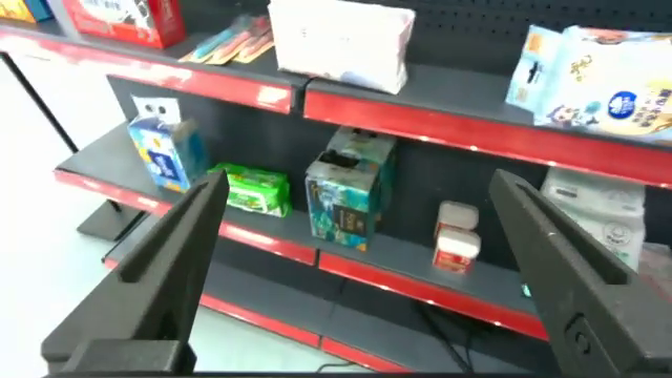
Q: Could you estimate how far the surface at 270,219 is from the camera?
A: The depth is 814 mm.
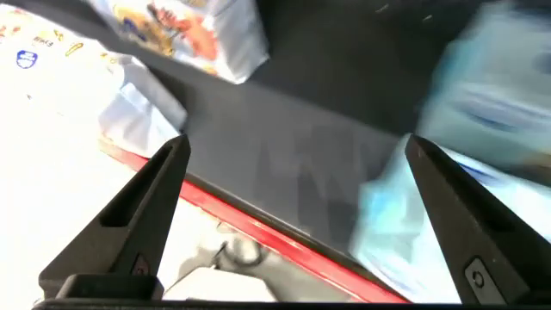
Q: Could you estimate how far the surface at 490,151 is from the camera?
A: The depth is 220 mm.
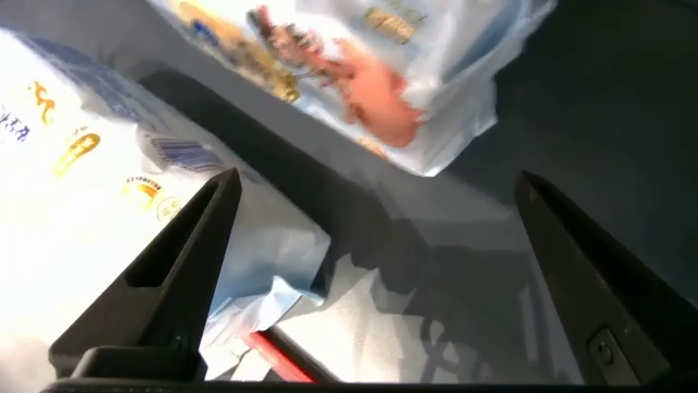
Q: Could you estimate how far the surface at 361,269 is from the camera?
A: The depth is 210 mm.
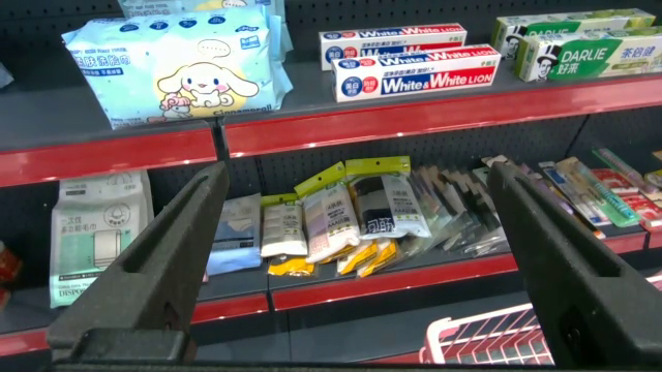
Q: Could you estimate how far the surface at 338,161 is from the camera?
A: The depth is 804 mm.
